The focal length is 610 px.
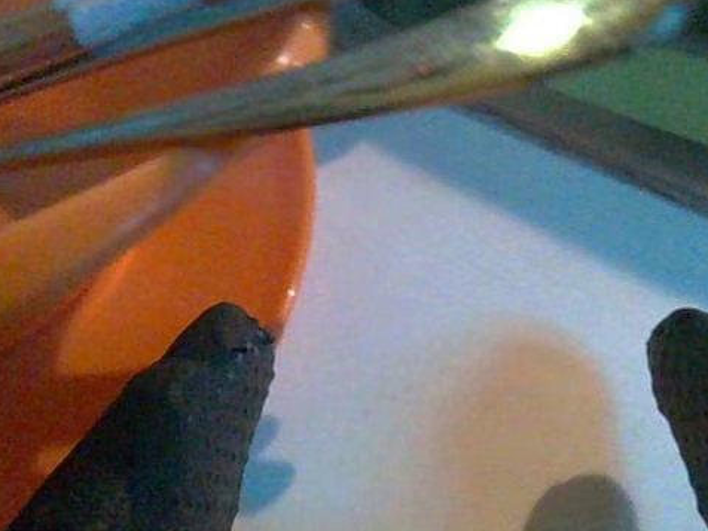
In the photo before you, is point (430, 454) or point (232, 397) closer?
point (232, 397)

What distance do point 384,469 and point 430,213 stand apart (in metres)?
0.070

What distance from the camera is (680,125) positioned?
169mm

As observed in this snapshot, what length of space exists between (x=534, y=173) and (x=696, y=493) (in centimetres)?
10.1

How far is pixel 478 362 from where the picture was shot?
0.123 m

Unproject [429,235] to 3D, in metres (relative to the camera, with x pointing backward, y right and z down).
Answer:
(-0.149, 0.019, -0.007)

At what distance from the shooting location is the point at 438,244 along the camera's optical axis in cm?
14.7

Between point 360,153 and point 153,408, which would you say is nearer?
point 153,408

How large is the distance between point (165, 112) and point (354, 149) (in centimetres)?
11.0

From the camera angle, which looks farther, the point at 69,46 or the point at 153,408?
the point at 69,46

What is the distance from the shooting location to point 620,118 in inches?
6.88

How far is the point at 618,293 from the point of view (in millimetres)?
132

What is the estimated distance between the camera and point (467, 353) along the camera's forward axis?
0.407 ft

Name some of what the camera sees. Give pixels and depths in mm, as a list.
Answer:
- orange bowl (150, 281): 137 mm

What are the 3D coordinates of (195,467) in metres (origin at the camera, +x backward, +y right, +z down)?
(-0.071, -0.018, 0.024)

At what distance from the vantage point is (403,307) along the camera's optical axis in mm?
134

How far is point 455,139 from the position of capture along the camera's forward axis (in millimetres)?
176

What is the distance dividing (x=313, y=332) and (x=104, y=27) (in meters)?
0.068
